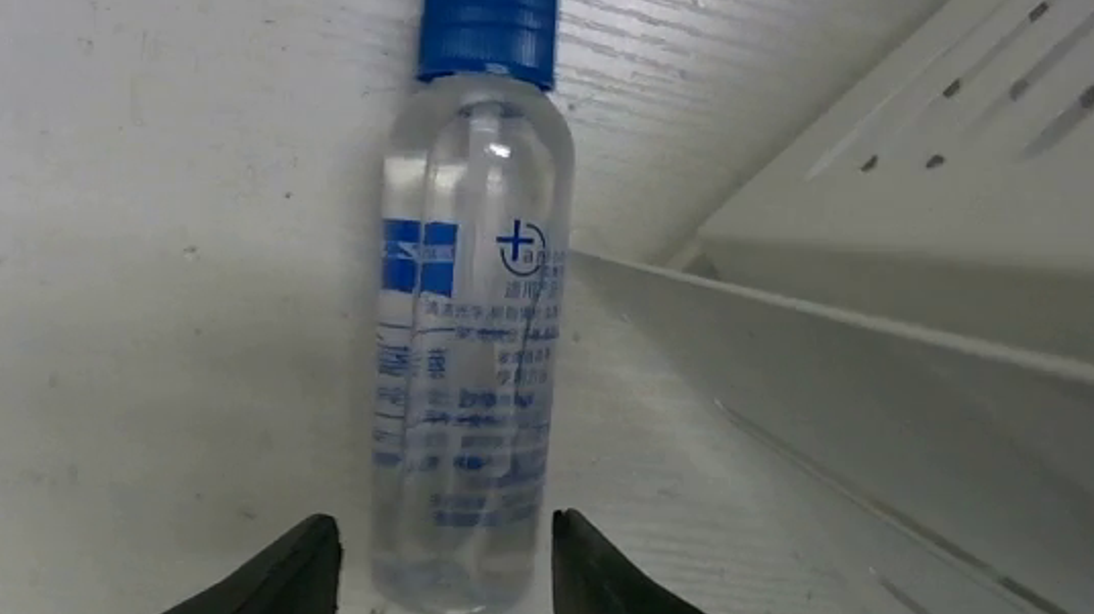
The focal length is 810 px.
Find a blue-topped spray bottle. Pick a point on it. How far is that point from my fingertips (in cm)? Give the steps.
Where the fingertips would meet: at (445, 530), depth ≈ 14.9 cm
Blue-topped spray bottle: at (480, 145), depth ≈ 12.9 cm
Forward = object depth − fingertip depth = 12.9 − 14.9 = -2.0 cm
Right of the fingertips ≈ 0.6 cm
Down from the fingertips ≈ -6.4 cm
Straight-line distance = √(forward² + right² + down²) = √((-2.0)² + 0.6² + (-6.4)²) = 6.7 cm
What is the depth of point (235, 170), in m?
0.146
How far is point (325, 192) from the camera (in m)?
0.148
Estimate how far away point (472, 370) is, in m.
0.137
